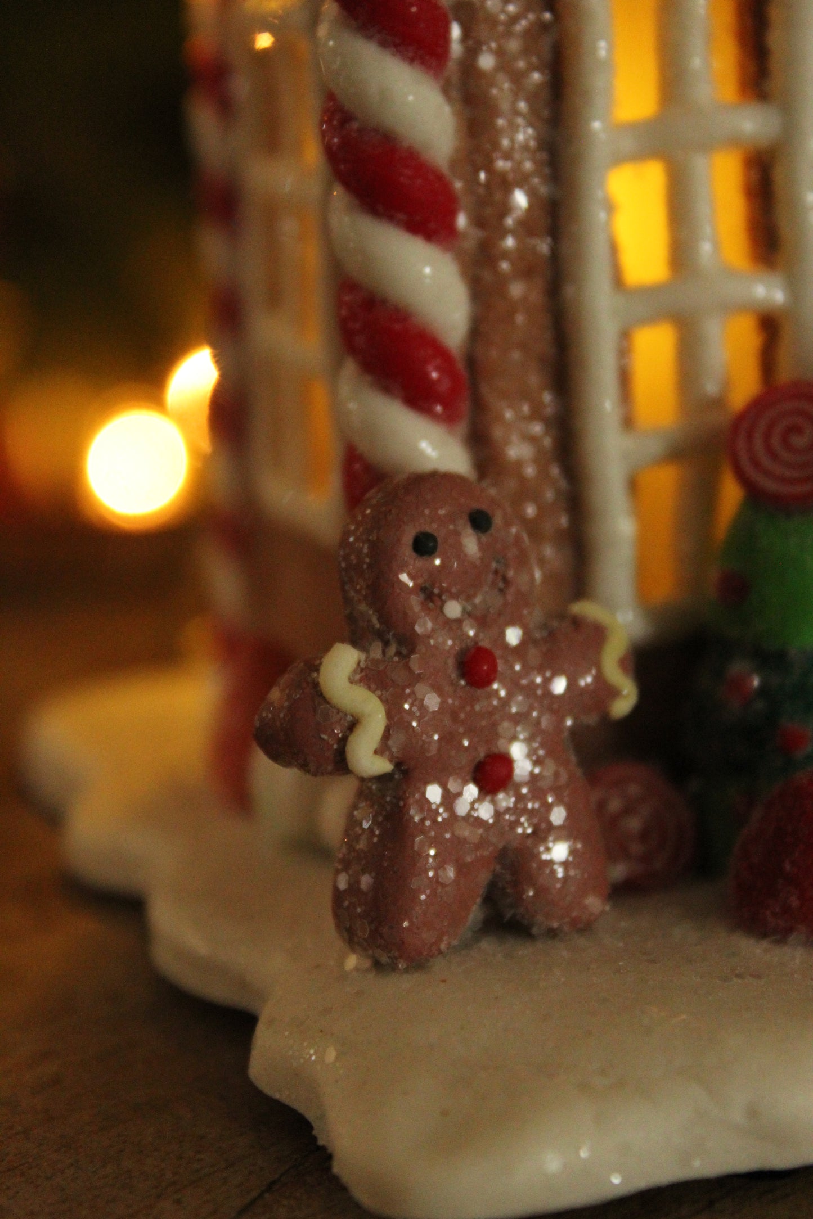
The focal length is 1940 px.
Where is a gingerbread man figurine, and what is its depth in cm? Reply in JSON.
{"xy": [453, 726], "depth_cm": 17.7}
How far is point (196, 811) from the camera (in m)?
0.232
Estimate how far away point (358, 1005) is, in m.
0.173
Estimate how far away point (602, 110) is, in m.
0.189
